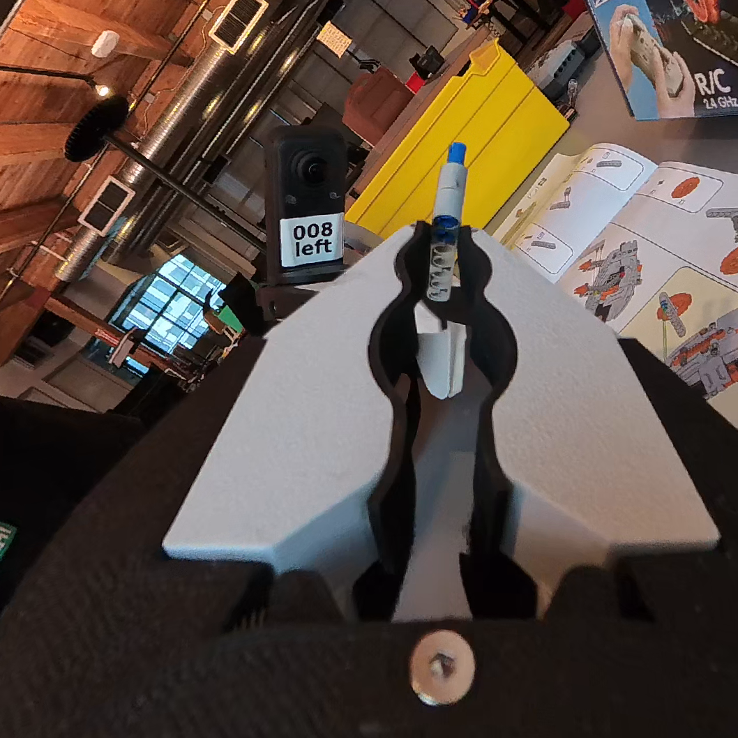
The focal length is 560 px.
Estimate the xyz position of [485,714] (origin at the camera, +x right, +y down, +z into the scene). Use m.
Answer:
(0.011, 0.028, 0.052)

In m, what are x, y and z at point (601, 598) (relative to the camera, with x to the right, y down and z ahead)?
(0.025, 0.023, 0.060)

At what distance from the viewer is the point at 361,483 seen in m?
0.07

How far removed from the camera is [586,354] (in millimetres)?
88

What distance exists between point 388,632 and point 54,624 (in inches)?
1.37

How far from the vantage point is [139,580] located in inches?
2.76

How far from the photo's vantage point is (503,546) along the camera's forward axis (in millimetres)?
81

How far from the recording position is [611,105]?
400 mm

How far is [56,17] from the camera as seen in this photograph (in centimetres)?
426.5

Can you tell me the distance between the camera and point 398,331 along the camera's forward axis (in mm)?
103

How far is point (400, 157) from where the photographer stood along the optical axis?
0.67 meters

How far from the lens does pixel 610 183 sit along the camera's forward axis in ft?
0.96

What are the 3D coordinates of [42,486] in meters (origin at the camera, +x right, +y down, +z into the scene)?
(-0.191, 0.064, 0.394)
